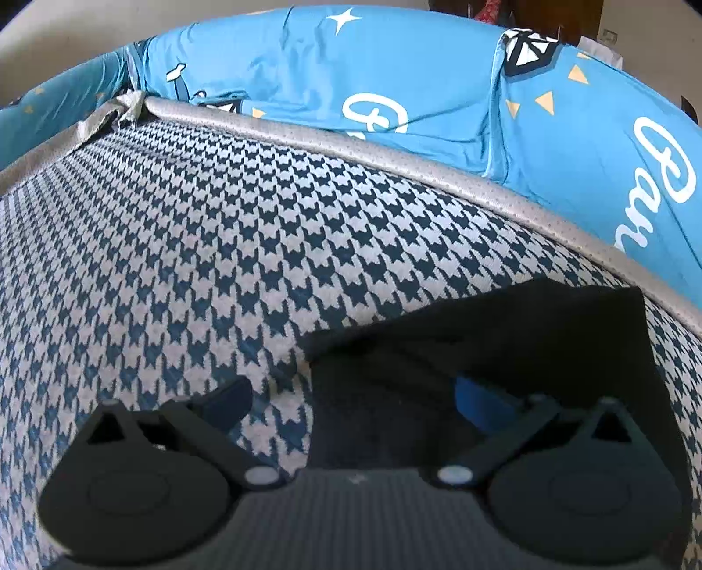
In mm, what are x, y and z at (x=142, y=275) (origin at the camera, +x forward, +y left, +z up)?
(202, 158, 20)

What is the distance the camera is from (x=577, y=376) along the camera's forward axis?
122 millimetres

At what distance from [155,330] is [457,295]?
0.620 feet

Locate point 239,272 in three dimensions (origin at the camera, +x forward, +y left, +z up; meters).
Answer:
(0.204, 0.077, 0.020)

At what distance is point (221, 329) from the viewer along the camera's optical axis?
0.177 meters

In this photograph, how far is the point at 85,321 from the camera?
0.566 feet

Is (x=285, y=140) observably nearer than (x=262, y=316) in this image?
No

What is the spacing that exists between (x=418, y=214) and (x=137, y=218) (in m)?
0.250

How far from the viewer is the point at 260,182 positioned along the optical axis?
0.273 m

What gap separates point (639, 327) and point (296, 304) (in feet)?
0.634

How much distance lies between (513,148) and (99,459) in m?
0.326

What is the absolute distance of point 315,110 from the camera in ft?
1.055

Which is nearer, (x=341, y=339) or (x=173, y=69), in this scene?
(x=341, y=339)

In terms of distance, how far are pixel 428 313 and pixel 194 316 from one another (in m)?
0.137

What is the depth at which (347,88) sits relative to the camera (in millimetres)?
295

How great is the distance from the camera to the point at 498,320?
0.142 metres

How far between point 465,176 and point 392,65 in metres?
0.137

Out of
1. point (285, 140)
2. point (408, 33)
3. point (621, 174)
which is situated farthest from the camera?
point (285, 140)

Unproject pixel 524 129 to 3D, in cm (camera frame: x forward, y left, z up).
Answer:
(23.1, -14.6, 15.2)

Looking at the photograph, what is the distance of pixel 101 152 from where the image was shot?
1.106 ft

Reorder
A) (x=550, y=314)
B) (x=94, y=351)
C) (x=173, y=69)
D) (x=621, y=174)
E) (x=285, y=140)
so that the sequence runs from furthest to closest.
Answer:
(x=173, y=69) > (x=285, y=140) > (x=621, y=174) > (x=94, y=351) > (x=550, y=314)

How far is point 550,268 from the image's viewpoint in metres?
0.213

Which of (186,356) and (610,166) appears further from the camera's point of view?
(610,166)
